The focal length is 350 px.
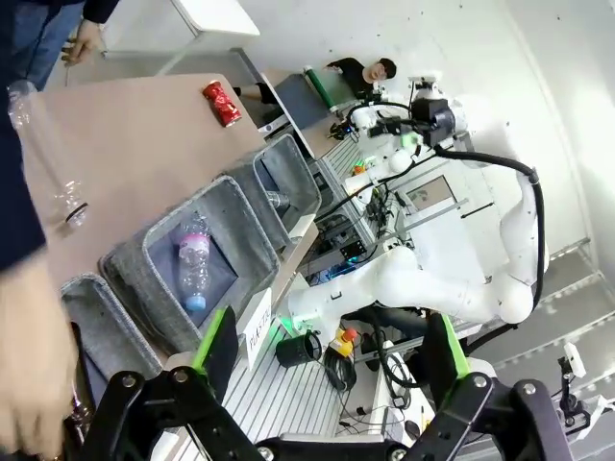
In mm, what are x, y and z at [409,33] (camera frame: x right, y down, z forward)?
(938, -1859, 2733)

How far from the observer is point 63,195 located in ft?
1.419

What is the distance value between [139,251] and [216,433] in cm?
38.6

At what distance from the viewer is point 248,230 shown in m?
0.681

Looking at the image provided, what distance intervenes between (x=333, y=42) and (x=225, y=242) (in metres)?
2.969

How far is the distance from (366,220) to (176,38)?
6.157 ft

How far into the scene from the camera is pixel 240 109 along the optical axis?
100.1 cm

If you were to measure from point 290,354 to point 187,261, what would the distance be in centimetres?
46.5

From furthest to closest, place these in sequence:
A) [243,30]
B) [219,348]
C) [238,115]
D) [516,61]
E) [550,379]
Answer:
[516,61] → [550,379] → [243,30] → [238,115] → [219,348]

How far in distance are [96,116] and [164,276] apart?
0.321m

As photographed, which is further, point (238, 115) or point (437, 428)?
point (238, 115)

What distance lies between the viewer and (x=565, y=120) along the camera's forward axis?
252.1cm

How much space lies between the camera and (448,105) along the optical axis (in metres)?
0.646

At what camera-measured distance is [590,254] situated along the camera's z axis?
2.846 m

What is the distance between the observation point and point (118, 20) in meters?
1.627

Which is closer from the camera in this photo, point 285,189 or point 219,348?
point 219,348

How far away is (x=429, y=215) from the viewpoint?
6.325 ft

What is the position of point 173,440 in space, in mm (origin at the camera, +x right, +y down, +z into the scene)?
(-163, 248, 351)

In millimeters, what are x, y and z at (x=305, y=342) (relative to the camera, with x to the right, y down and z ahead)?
(-7, 290, 919)

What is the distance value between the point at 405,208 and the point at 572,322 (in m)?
1.889

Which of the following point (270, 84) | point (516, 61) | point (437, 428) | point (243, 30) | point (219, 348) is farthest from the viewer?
point (516, 61)

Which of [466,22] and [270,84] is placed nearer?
[270,84]

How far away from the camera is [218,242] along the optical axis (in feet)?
2.244
